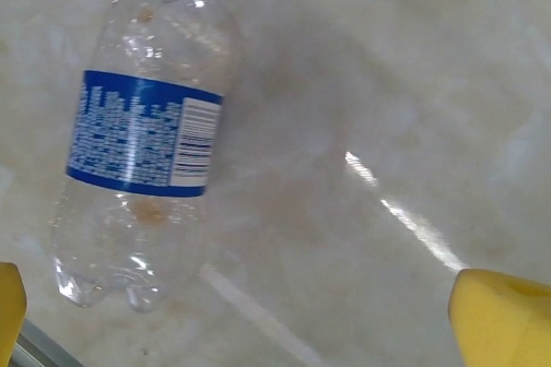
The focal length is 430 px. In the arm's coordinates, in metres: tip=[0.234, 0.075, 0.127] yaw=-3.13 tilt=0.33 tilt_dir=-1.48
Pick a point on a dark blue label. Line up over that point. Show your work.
Dark blue label: at (144, 132)
Spot straight below the gripper: (243, 171)
Error right in the picture ≈ -0.035 m
Error up in the picture ≈ 0.026 m
Picture right, in the arm's axes = (cos(yaw), sin(yaw)) = (cos(-3.13), sin(-3.13)) = (-1.000, -0.012)
Picture up, in the arm's axes = (-sin(yaw), cos(yaw)) = (0.012, -1.000)
Move = error right * picture right + error up * picture up = -0.035 * (-1.000, -0.012) + 0.026 * (0.012, -1.000) = (0.035, -0.026) m
Target = tip + move = (0.234, 0.075) + (0.035, -0.026) = (0.269, 0.049) m
Length of the move = sqrt(0.035^2 + (-0.026)^2) = 0.044 m
Lined up to begin with (within 0.02 m)? 0.044 >= 0.02, so no
